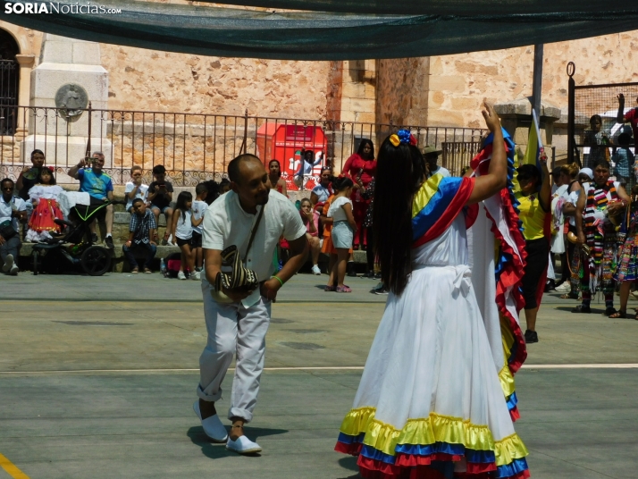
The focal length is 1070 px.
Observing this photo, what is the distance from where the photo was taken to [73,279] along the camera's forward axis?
1544 centimetres

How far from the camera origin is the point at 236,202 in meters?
6.07

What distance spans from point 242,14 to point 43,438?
3.33 metres

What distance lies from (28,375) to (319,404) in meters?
2.27

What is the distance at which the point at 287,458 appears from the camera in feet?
19.0

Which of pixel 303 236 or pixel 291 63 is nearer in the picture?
pixel 303 236

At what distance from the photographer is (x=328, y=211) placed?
1625cm

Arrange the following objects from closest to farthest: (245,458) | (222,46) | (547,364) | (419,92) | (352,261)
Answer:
(245,458) < (222,46) < (547,364) < (352,261) < (419,92)

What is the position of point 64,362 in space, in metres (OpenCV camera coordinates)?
(-2.04, 0.98, 8.54)

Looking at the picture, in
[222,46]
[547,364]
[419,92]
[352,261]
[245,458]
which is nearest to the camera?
[245,458]

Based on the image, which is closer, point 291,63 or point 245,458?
point 245,458

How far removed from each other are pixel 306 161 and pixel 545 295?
771 centimetres

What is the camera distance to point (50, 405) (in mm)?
6891

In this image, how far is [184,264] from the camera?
16.3 m

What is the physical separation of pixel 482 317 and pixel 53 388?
132 inches

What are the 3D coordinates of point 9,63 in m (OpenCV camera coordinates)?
(-7.55, -4.30, 25.97)

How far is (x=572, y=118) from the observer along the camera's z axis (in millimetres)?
16594

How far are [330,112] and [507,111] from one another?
10862 mm

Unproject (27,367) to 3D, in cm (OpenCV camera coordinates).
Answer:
(-226, 99, 827)

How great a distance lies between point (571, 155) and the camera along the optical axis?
659 inches

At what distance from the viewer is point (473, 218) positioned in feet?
18.1

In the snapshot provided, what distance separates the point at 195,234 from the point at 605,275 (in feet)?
20.8

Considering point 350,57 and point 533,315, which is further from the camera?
point 533,315
